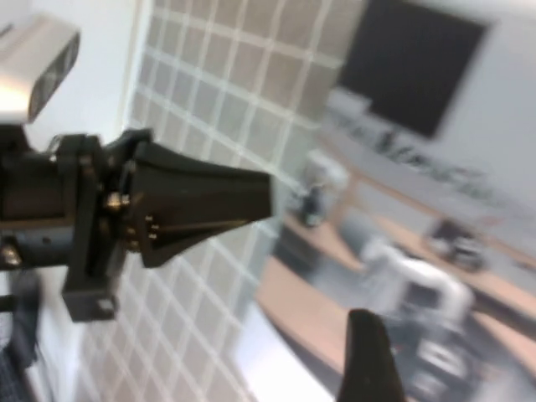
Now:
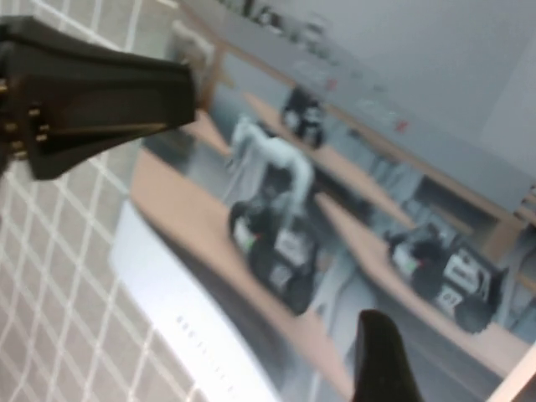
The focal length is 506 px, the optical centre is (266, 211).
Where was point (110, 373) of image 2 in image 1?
out of view
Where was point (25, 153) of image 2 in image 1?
moved
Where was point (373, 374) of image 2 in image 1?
on the gripper
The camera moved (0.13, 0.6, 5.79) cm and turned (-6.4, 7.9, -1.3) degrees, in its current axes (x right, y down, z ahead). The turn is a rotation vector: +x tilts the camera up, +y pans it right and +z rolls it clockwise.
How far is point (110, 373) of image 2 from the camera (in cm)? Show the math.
Match in image 1: out of view, so can't triangulate
Depth ~ 35.2 cm
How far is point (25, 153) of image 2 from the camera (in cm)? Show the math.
Match in image 1: it moved, so can't triangulate
Depth ~ 19.6 cm
